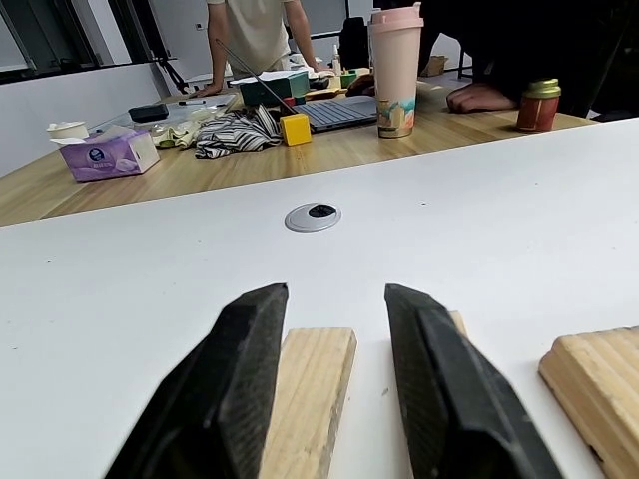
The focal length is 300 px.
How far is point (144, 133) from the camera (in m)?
0.535
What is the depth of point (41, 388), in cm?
17.1
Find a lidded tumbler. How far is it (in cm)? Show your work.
Location: (396, 70)
Edge pixels: (372, 69), (417, 69)
Apparent size = 417 - 372 = 45 px
Actual size: about 6.9 cm
Distance from the camera = focal length * actual size / apparent size = 300 * 6.9 / 45 = 46.0 cm
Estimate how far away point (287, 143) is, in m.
0.552
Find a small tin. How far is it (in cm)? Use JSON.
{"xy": [538, 105], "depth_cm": 43.4}
